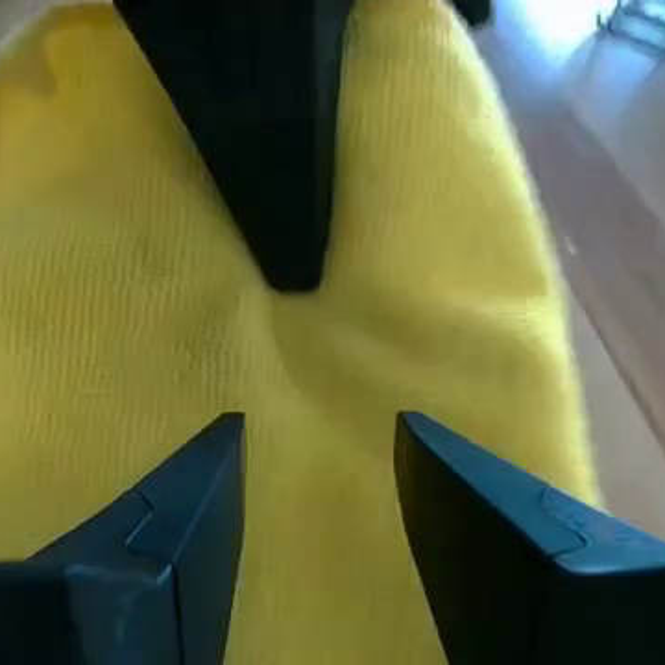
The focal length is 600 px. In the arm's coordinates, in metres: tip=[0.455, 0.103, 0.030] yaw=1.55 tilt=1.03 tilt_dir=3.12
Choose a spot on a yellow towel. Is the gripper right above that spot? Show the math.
Yellow towel: at (102, 329)
Spot straight below the gripper: (317, 485)
Gap right in the image ≈ -0.049 m
Gap up in the image ≈ 0.033 m
Image right, in the arm's axes = (cos(yaw), sin(yaw)) = (cos(1.55), sin(1.55)) = (0.021, 1.000)
Image up, in the arm's axes = (-sin(yaw), cos(yaw)) = (-1.000, 0.021)
Move = gap right × image right + gap up × image up = -0.049 × (0.021, 1.000) + 0.033 × (-1.000, 0.021) = (-0.034, -0.048) m
Goal = tip + move = (0.455, 0.103) + (-0.034, -0.048) = (0.421, 0.055) m
Length of the move = √((-0.034)² + (-0.048)²) = 0.059 m
Lined up (within 0.02 m)? 0.059 ≥ 0.02, so no
